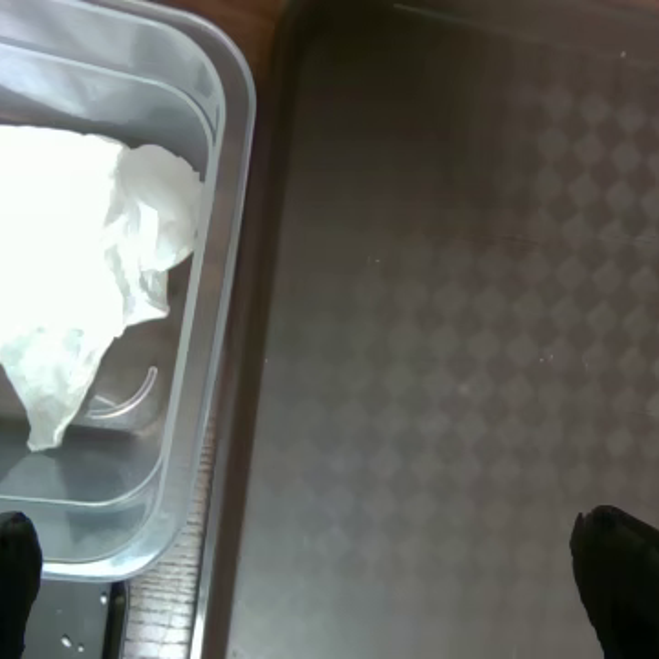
in gripper-cam coordinates, is the black tray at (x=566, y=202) an up move or a down move?
Answer:
up
The gripper must shift which way to line up with the black tray, left or right?
Answer:
right
What advance is still needed to bring the fingertips level with the black tray, in cm? Round it. Digits only.
Answer:
18
